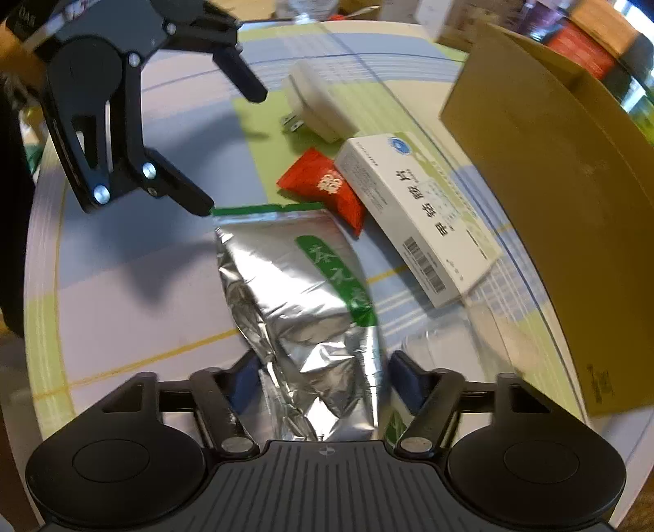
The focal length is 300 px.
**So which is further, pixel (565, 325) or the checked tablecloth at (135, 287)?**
pixel (565, 325)

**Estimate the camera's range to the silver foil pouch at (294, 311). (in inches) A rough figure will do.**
5in

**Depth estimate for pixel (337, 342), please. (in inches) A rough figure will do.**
5in

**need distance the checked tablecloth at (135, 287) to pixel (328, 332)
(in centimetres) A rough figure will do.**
13cm

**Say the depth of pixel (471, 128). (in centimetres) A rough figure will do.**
24cm

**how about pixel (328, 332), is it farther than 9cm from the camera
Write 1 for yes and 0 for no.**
1

